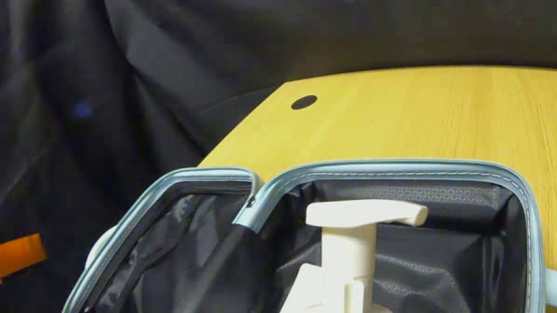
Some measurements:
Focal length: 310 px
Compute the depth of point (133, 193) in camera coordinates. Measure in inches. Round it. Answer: Roughly 34 inches
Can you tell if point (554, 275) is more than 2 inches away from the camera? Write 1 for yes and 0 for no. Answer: 1
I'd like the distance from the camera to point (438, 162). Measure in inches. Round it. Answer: Roughly 9 inches
